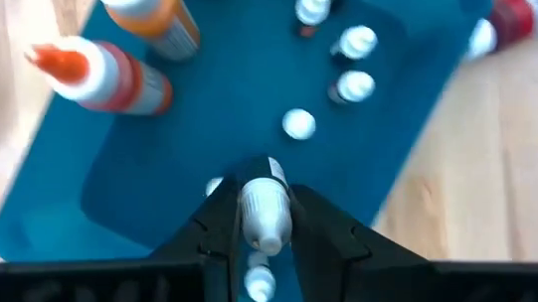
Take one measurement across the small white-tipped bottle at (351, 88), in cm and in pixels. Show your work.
Real size: about 2.0 cm
Endpoints: (351, 71), (351, 102)
Apparent size = 102 - 71 = 31 px
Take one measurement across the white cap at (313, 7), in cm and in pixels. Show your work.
Real size: about 2.0 cm
Endpoints: (295, 7), (329, 7)
Apparent size = 329 - 295 = 34 px
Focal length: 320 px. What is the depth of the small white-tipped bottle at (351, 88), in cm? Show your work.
Distance from the camera = focal length * real size / apparent size = 320 * 2.0 / 31 = 20.6 cm
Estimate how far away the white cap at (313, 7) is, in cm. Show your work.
Distance from the camera = focal length * real size / apparent size = 320 * 2.0 / 34 = 18.8 cm
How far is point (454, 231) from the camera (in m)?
0.236
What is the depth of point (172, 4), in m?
0.159
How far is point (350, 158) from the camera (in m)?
0.232
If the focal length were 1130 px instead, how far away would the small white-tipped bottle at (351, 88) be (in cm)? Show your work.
Distance from the camera = focal length * real size / apparent size = 1130 * 2.0 / 31 = 72.9 cm
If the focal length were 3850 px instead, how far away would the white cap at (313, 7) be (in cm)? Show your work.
Distance from the camera = focal length * real size / apparent size = 3850 * 2.0 / 34 = 226.5 cm
